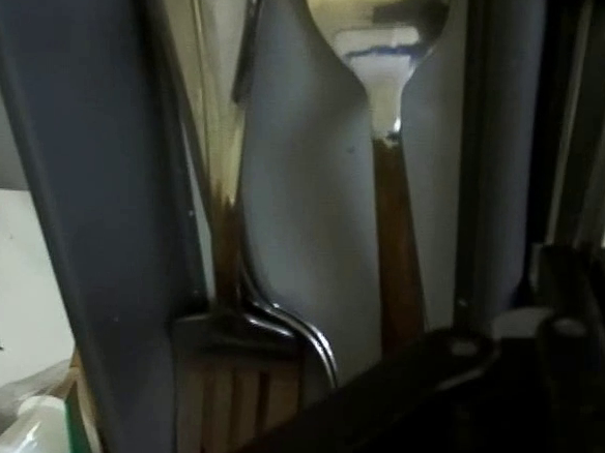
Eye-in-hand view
I'm trying to figure out if the spot at pixel column 276, row 76 or the tray divider at column 509, row 49 is closer to the camera. Which? Tell me briefly. -> The tray divider at column 509, row 49, I think.
Am I right that the spot at pixel column 226, row 287 is closer to the camera than the fork at column 384, row 49, or not? (Y/N) -> N
How far back from the lens is the spot at pixel column 437, row 277? Roughly is fine. Tell me briefly. -> Looks like 236 millimeters.
